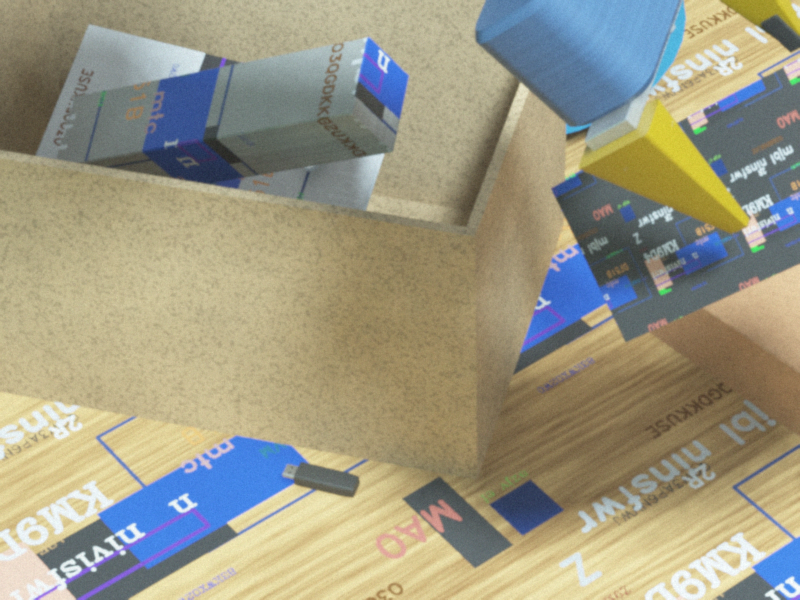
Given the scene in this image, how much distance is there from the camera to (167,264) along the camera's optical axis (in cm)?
138.1

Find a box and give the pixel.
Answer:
(244, 116)

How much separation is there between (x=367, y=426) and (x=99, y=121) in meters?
0.207

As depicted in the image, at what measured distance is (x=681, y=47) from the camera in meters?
1.676

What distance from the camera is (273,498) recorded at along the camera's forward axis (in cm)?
142.4

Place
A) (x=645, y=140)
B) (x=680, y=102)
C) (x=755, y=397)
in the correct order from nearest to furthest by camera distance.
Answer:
(x=645, y=140) → (x=755, y=397) → (x=680, y=102)

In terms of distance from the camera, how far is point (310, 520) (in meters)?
1.413

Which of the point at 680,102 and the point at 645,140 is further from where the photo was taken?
the point at 680,102

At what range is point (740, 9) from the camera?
1114 mm

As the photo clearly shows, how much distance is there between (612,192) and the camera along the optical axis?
111.8cm

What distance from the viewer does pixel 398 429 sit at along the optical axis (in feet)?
4.656

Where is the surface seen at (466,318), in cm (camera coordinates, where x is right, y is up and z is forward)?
(3.2, -0.9, 135.0)

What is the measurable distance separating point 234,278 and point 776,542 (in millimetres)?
301

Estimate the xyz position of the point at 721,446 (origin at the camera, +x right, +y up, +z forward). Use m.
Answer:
(0.166, -0.076, 1.442)

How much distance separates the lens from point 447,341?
4.478ft

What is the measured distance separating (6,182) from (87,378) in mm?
134

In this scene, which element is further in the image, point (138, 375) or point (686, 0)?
point (686, 0)

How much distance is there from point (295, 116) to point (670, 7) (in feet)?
1.115
